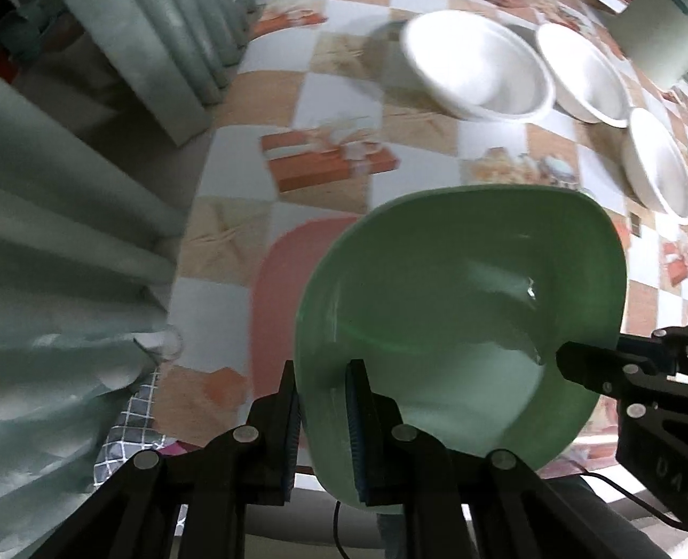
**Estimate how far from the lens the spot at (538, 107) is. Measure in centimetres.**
Around 18.2 centimetres.

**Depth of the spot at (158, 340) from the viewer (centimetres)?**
Around 67.5 centimetres.

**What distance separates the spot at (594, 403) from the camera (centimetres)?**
Around 11.4 centimetres.

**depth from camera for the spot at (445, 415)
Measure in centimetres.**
Around 13.7 centimetres.

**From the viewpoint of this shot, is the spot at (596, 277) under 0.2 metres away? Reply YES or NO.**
YES.

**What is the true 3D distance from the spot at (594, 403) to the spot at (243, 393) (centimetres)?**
Around 19.8 centimetres.

